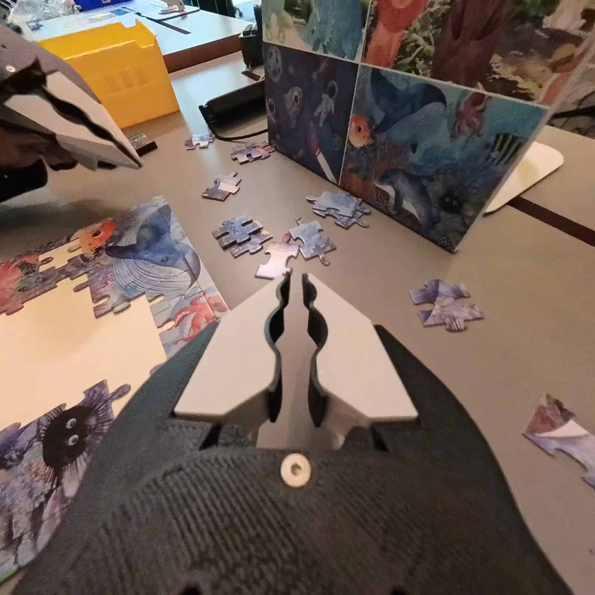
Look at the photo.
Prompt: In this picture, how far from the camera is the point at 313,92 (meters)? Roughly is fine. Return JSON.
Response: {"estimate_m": 0.27}

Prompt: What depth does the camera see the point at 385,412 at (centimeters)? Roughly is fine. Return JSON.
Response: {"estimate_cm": 6}

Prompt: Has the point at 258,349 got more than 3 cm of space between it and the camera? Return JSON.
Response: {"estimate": true}

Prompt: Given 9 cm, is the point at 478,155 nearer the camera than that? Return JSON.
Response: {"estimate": false}

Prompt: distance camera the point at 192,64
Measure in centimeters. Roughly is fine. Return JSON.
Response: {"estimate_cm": 66}

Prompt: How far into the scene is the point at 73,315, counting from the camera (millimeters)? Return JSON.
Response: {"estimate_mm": 235}

